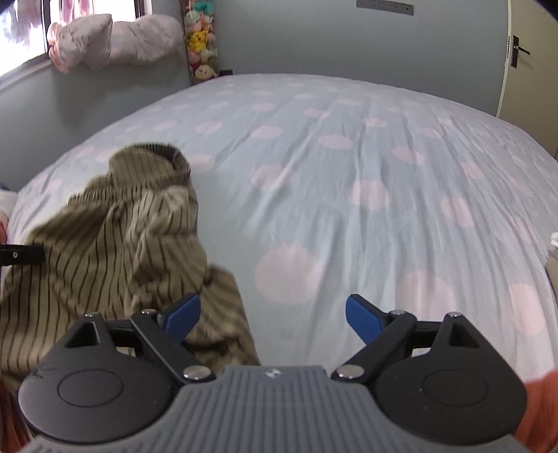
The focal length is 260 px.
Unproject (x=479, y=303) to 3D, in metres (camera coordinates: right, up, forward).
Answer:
(0.224, -0.076, 0.213)

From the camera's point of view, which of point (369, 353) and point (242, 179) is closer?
point (369, 353)

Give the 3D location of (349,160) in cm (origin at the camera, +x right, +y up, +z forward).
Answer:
(13.4, 12.8, 43.6)

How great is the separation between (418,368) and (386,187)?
1.187 ft

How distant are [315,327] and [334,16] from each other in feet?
7.10

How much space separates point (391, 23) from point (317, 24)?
0.58 m

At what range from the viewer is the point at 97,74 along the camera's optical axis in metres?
1.21

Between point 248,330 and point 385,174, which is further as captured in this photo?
point 385,174

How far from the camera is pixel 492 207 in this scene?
0.33 m

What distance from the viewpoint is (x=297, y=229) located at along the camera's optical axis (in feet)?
1.03

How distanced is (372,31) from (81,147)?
1987 millimetres

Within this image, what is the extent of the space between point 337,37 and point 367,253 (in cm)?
201.9

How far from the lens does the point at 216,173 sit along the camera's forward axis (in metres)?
0.42

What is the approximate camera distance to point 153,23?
136.8 cm

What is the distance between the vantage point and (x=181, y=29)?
1.57 m

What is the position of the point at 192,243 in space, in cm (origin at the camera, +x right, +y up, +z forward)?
(-7.4, -0.9, 23.2)

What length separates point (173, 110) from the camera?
771mm

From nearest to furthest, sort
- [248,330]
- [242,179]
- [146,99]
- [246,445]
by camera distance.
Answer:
[246,445]
[248,330]
[242,179]
[146,99]

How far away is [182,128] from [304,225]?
47.8 cm

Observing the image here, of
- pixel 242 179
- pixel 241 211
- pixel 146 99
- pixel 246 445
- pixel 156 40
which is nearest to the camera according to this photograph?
pixel 246 445

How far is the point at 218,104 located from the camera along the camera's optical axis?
0.76 meters

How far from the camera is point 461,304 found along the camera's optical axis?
0.713ft

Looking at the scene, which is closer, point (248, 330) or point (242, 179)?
point (248, 330)
